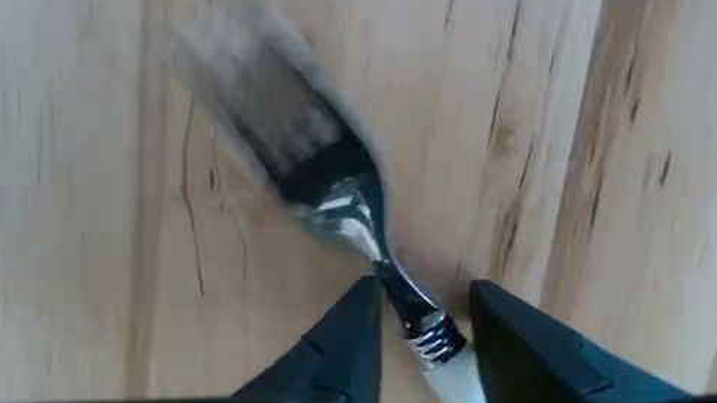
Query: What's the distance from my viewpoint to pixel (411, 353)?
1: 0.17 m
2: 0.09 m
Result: 2
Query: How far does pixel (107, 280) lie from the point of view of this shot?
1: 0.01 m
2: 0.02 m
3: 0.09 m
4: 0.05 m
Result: 3
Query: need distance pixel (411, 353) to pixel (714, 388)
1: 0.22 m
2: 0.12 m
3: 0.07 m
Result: 3
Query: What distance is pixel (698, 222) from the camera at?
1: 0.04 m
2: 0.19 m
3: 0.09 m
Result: 3
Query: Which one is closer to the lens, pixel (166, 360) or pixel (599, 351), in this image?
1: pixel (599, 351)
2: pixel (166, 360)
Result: 1
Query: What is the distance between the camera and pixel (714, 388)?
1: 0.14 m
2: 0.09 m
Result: 2
